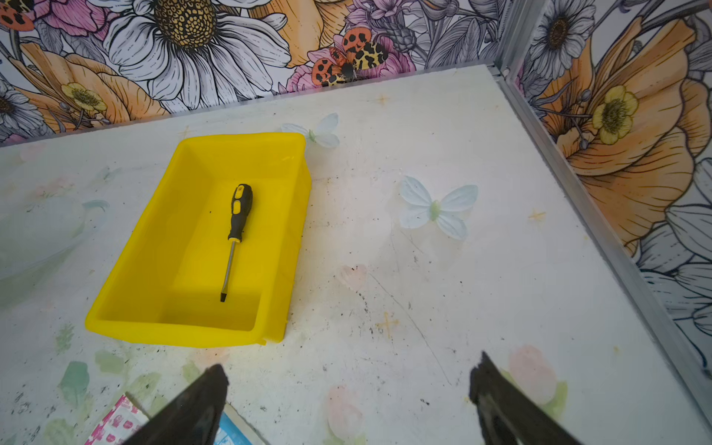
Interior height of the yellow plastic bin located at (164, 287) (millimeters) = 71
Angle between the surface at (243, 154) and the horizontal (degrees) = 87
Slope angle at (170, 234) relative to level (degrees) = 89
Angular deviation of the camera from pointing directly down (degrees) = 32
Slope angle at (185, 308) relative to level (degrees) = 1
